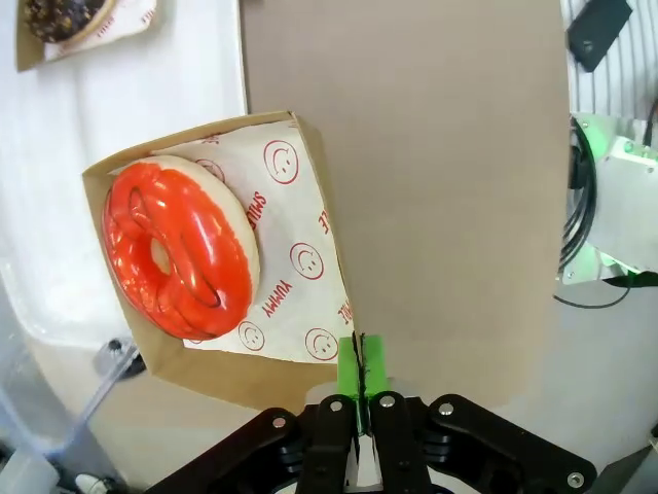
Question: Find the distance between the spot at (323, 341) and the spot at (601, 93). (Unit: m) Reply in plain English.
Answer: The actual distance between the spot at (323, 341) and the spot at (601, 93) is close to 0.484 m.

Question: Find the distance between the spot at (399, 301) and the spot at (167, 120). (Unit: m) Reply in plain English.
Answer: The actual distance between the spot at (399, 301) and the spot at (167, 120) is close to 0.238 m.

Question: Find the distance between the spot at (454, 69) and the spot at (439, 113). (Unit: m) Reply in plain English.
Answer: The actual distance between the spot at (454, 69) and the spot at (439, 113) is close to 0.037 m.

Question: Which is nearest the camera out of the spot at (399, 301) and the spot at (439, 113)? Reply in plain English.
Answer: For the spot at (399, 301) versus the spot at (439, 113), closer to the camera is the spot at (439, 113).

